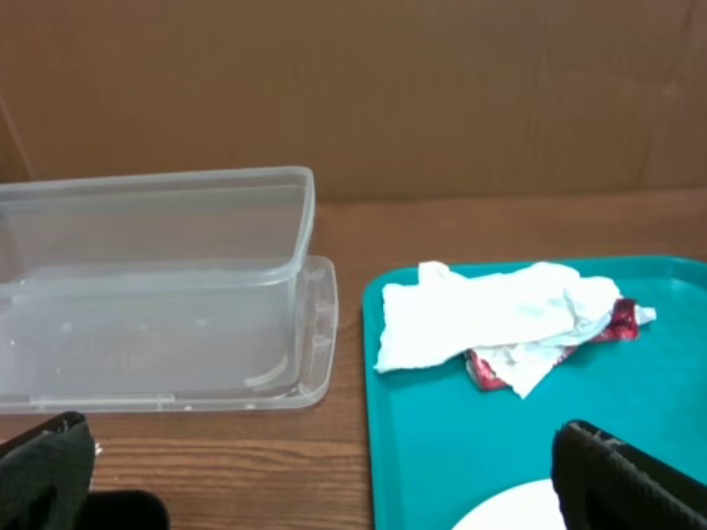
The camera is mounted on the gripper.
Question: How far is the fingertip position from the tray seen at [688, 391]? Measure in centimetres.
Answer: 31.4 centimeters

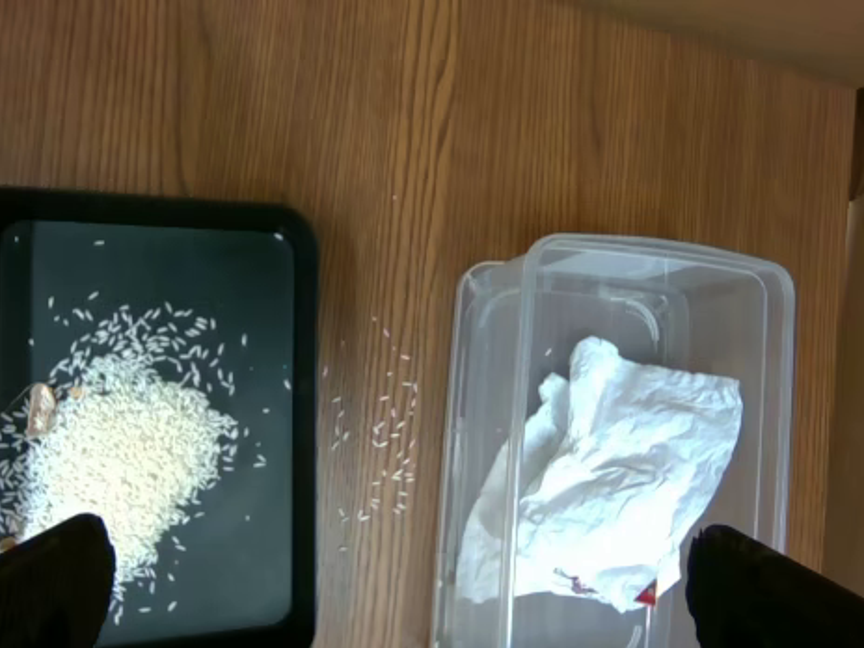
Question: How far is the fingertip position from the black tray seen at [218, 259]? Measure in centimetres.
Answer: 31.3 centimeters

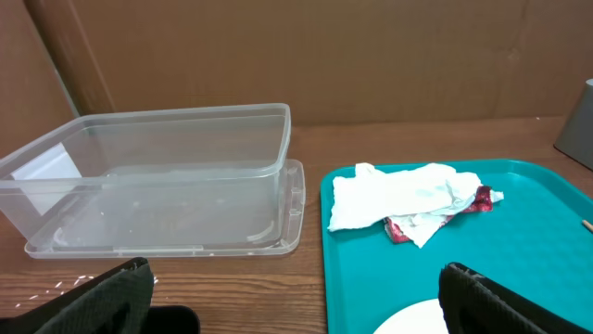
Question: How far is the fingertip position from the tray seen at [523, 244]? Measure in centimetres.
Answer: 31.3 centimeters

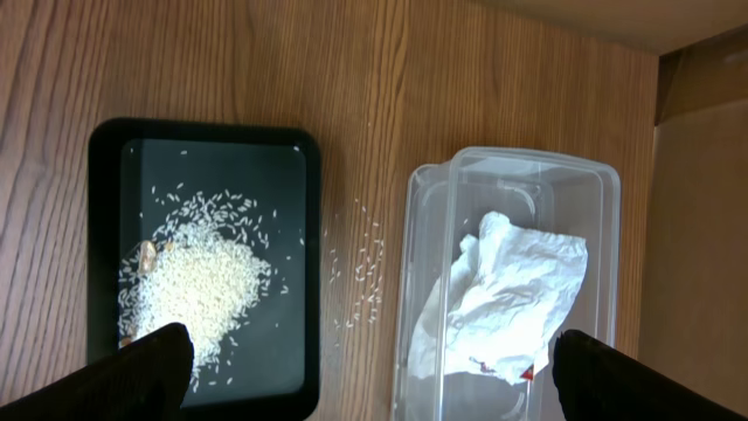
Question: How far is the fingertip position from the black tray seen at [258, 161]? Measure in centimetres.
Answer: 31.3 centimeters

